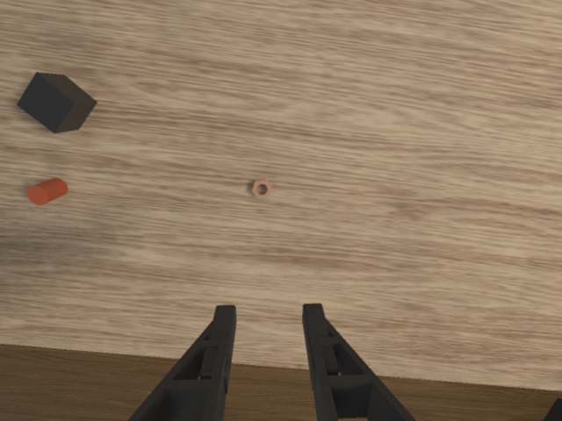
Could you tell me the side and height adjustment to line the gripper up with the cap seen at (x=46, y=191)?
0.188 metres left; 0.001 metres up
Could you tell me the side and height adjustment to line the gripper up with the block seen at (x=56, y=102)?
0.157 metres left; 0.073 metres up
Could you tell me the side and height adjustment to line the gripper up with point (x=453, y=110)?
0.161 metres right; 0.065 metres up
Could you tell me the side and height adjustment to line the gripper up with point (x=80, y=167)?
0.171 metres left; 0.015 metres up
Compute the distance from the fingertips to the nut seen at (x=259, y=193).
0.170 metres
